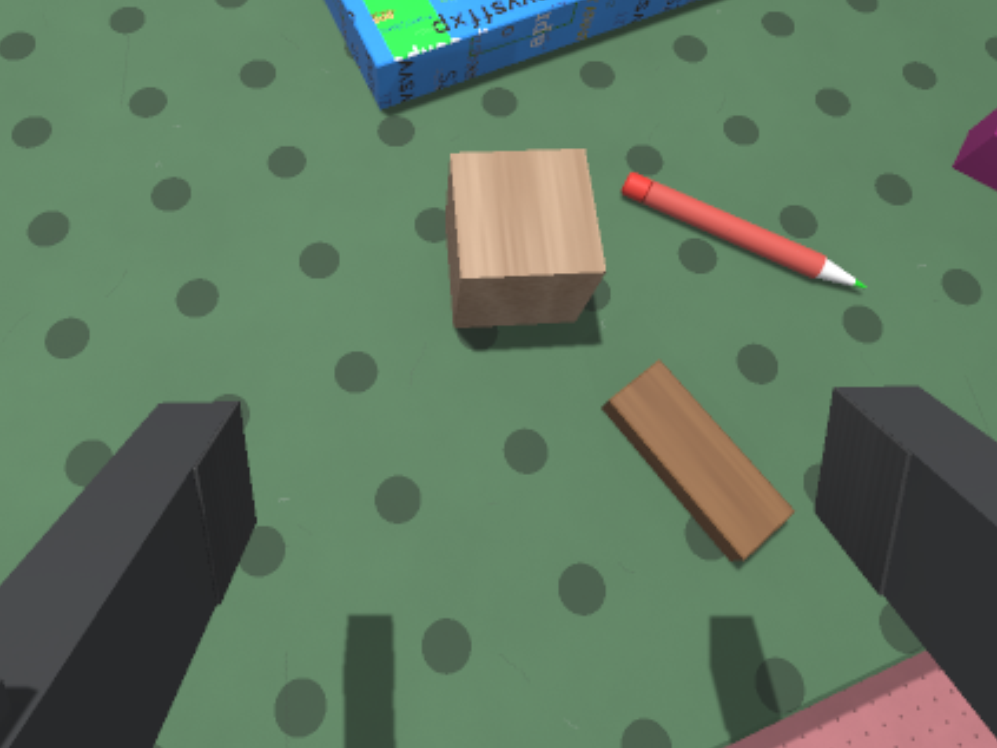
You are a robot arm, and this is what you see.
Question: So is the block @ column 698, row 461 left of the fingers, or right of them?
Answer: Right

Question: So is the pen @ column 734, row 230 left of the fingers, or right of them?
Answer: Right

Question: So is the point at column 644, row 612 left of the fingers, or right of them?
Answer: Right

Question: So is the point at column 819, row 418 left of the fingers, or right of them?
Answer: Right

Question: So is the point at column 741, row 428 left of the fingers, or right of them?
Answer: Right

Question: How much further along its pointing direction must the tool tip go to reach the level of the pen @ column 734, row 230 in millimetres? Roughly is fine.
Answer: Around 173 mm

